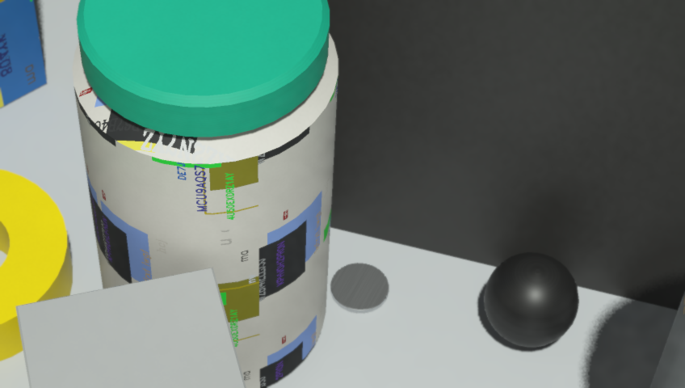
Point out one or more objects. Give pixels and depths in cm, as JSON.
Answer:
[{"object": "coin", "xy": [359, 288], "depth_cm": 50.1}]

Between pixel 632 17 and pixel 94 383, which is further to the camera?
pixel 632 17

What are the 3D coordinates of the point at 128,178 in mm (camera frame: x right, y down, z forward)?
(-56, -4, 395)

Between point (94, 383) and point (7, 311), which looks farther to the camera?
point (7, 311)

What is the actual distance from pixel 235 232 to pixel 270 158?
0.03 m

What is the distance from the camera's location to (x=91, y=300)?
40.1 cm

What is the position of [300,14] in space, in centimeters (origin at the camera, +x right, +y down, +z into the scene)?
(-1.1, -4.6, 39.0)

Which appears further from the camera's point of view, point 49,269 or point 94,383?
point 49,269

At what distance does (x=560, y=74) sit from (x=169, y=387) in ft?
0.48

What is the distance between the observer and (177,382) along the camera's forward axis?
386mm

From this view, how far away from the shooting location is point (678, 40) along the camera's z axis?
415 mm

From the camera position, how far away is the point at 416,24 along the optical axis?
43.7cm

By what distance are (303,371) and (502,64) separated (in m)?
0.12

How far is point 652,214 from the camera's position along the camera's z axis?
471 millimetres

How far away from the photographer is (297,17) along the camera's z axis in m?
0.39

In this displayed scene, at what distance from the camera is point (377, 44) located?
447mm

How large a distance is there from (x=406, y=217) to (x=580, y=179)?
0.07 metres

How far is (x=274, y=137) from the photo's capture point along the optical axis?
1.268ft
